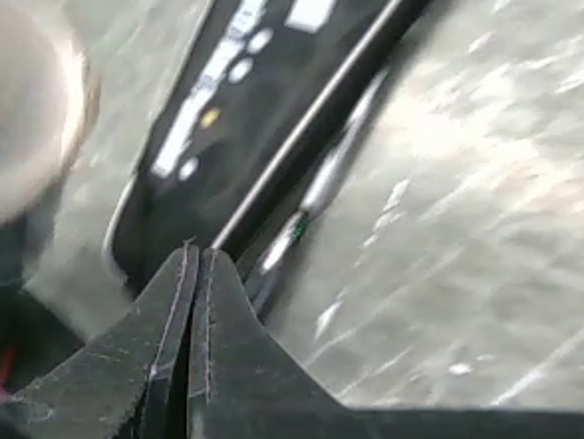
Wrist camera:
Operator: How far away from the viewer does pixel (155, 38) sit? Give it in centimetres. Digits only.
Robot: 61.1
Operator: How far is pixel (362, 98) from me, looking through this camera? Give it in centimetres. Digits only.
Robot: 49.9
Operator: Of pixel (350, 368) and pixel (157, 298), which has the smaller depth?
Robot: pixel (157, 298)
Operator: Find the distance between pixel (424, 52) and the camera. Give it in centimetres. Digits only.
Robot: 50.0
Operator: What depth does the camera see pixel (217, 90) at? Give it in centimetres. Digits only.
Robot: 53.8
